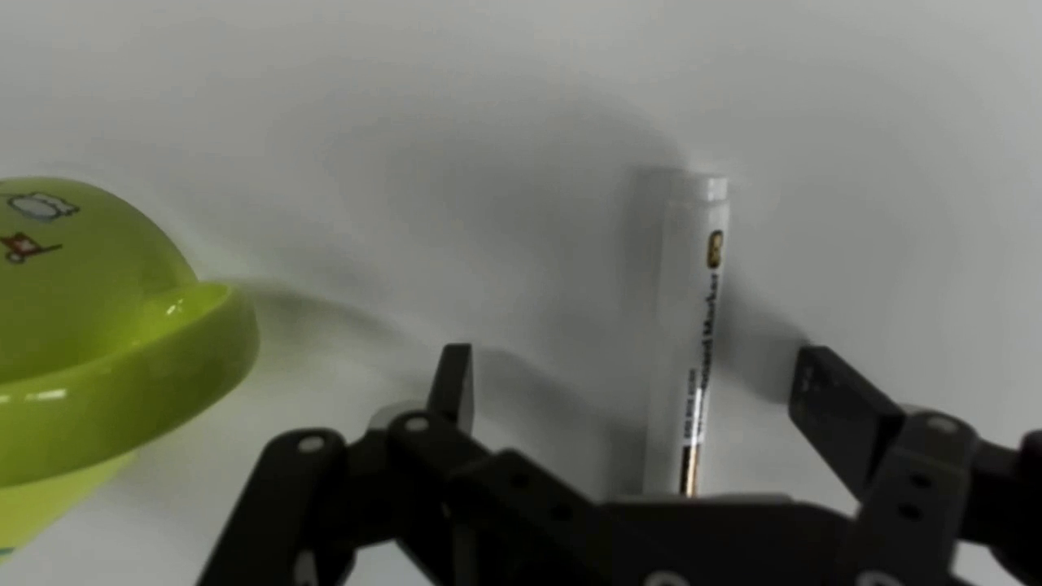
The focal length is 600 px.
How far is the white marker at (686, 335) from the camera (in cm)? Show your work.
True span ≈ 1.4 cm
Edge pixels: (658, 332), (714, 338)
Apparent span = √((714 − 658)² + (338 − 332)²) = 56 px
Depth = focal length × true span / apparent span = 600 × 1.4 / 56 = 15.0 cm
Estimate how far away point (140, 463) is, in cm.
19.4
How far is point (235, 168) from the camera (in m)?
0.16
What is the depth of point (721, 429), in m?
0.17
